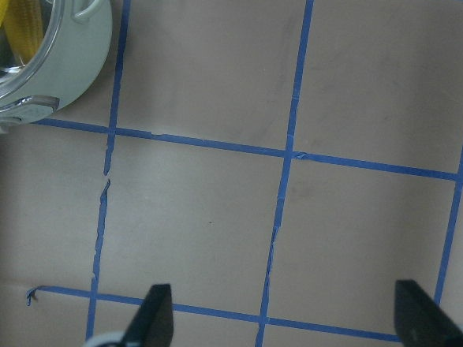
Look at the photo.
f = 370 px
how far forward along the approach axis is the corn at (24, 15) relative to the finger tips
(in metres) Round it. 0.29 m along the approach axis.
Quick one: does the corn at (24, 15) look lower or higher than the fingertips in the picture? In the picture, the corn at (24, 15) appears higher than the fingertips.
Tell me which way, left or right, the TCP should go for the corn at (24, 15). Hmm, left.
